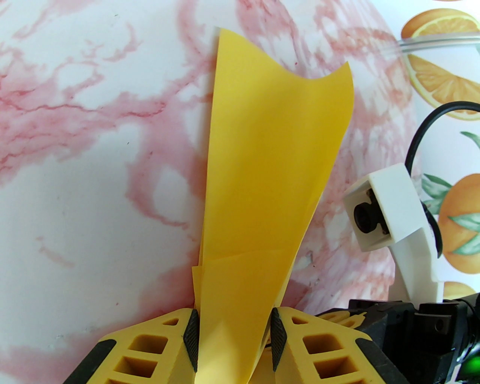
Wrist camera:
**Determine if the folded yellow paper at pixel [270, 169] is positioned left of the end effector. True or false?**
False

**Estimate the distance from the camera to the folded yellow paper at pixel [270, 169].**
4.5 inches

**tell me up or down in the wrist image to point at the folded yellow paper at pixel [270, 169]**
Up

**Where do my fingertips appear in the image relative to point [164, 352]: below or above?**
Above

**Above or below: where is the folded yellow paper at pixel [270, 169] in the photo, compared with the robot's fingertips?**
Above

